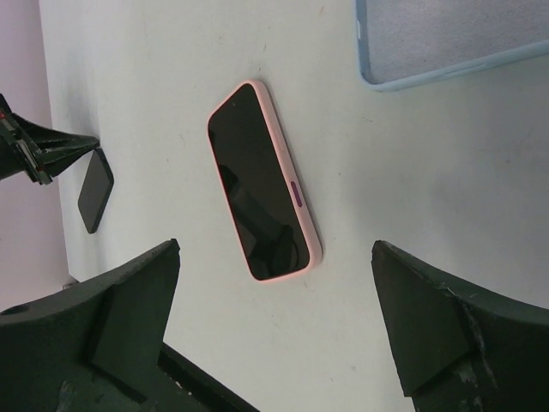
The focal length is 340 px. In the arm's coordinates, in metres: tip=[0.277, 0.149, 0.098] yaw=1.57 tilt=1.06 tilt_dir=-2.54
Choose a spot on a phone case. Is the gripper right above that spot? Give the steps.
Phone case: at (275, 130)
Going straight down, the gripper lands at: (369, 227)
Gap right in the picture ≈ -0.069 m
Gap up in the picture ≈ 0.064 m
Picture right, in the arm's axes = (cos(yaw), sin(yaw)) = (cos(1.57), sin(1.57)) = (0.001, 1.000)
Picture up, in the arm's axes = (-sin(yaw), cos(yaw)) = (-1.000, 0.001)
Move = gap right × picture right + gap up × picture up = -0.069 × (0.001, 1.000) + 0.064 × (-1.000, 0.001) = (-0.064, -0.069) m
Goal = tip + move = (0.277, 0.149) + (-0.064, -0.069) = (0.213, 0.080) m
Length of the move = √((-0.064)² + (-0.069)²) = 0.094 m
Lined up (within 0.02 m)? 0.094 ≥ 0.02, so no
